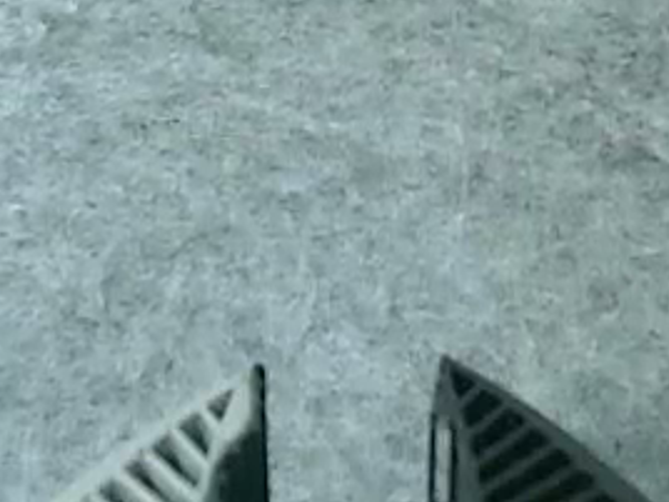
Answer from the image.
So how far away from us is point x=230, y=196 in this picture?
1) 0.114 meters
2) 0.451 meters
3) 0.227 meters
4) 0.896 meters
3
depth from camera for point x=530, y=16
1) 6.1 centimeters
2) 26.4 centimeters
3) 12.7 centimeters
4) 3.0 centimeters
2
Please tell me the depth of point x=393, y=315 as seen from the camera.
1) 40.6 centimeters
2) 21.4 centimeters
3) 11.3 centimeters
2
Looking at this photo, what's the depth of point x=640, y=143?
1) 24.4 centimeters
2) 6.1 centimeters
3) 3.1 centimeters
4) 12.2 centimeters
1
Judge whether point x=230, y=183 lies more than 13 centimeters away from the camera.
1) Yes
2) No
1
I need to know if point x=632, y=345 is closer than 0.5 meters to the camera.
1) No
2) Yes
2
